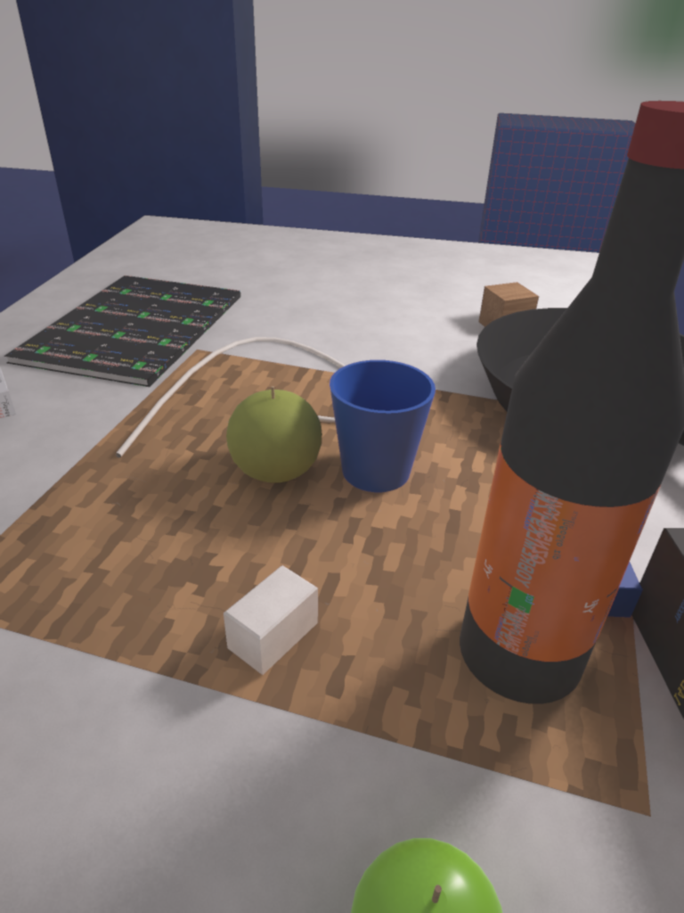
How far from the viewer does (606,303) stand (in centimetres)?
25.5

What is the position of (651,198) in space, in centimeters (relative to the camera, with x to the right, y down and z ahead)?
(11.1, -9.3, 23.1)

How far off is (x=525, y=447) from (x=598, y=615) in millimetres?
110

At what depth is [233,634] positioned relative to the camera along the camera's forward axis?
380 mm

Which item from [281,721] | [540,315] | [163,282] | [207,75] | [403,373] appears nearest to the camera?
[281,721]

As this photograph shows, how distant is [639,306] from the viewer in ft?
0.820

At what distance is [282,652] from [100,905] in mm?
150

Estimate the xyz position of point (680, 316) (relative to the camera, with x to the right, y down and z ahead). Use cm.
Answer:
(160.7, -66.5, 304.6)

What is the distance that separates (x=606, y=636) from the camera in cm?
41.2

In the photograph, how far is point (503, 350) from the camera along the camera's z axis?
0.697m

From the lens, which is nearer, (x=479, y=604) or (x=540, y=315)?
(x=479, y=604)

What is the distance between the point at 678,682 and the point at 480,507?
7.33 inches

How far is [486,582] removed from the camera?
1.140ft

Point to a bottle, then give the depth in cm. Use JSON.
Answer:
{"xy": [585, 440], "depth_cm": 26.6}

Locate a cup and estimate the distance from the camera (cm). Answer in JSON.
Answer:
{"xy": [377, 433], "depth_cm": 47.8}

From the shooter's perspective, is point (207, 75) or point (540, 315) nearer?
point (540, 315)

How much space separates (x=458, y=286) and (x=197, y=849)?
2.478 ft

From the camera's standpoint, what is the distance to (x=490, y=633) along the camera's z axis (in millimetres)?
358

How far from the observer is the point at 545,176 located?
1.556m
